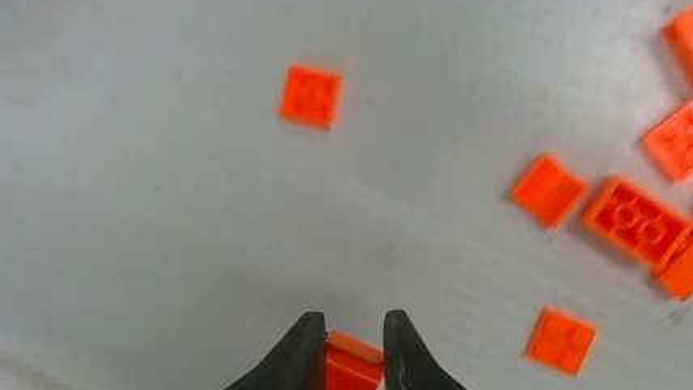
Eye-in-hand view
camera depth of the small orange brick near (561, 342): 19.0 cm
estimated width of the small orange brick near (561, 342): 1.6 cm
